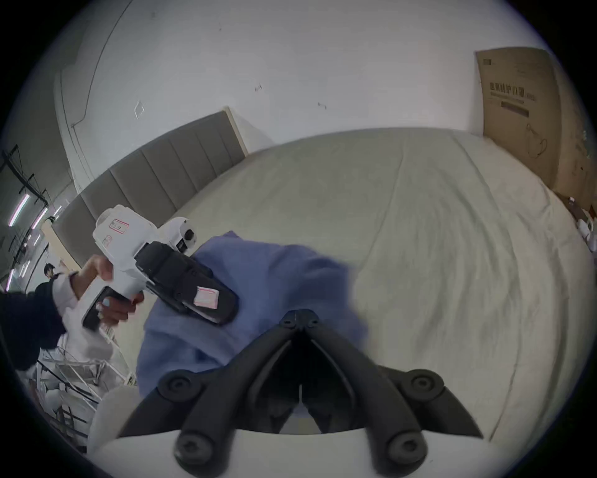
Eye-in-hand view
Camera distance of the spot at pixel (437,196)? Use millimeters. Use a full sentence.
From the look of it, the spot at pixel (437,196) is 245 mm from the camera.
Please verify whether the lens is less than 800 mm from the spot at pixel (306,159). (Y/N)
Y.
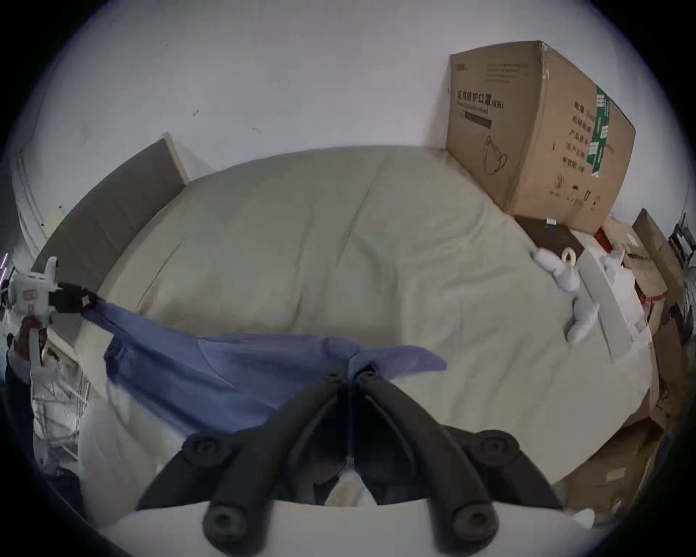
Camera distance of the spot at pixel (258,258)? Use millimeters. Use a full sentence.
From the look of it, the spot at pixel (258,258) is 385 mm from the camera.
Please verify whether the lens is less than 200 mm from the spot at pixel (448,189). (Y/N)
N.
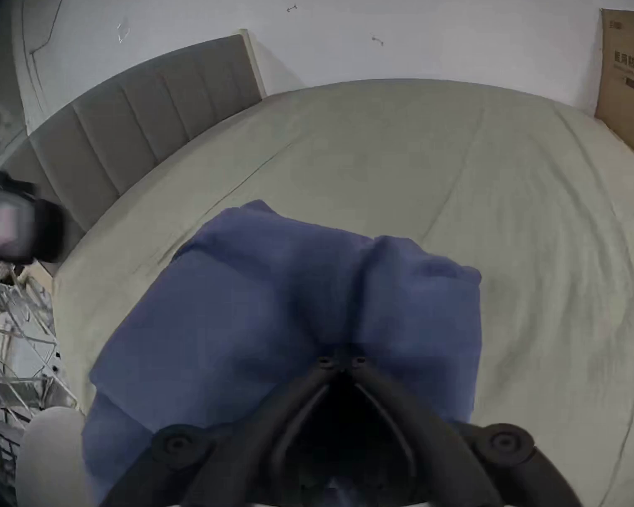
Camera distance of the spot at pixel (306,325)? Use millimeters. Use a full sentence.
From the look of it, the spot at pixel (306,325) is 124 mm from the camera.
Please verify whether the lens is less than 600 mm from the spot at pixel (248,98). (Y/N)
N.
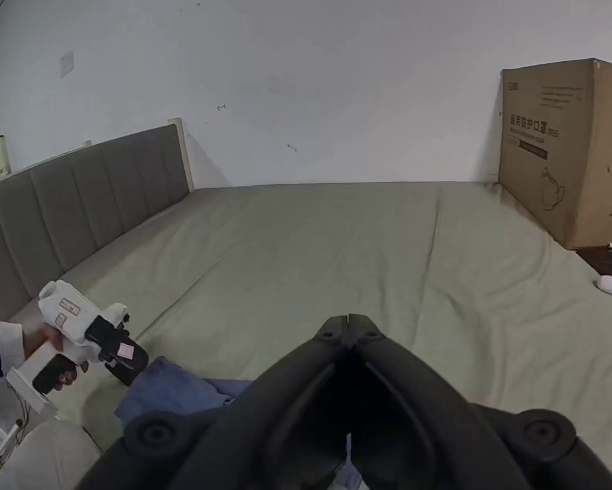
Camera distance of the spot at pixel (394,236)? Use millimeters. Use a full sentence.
From the look of it, the spot at pixel (394,236) is 719 mm from the camera.
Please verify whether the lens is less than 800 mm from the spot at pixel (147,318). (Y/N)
Y.
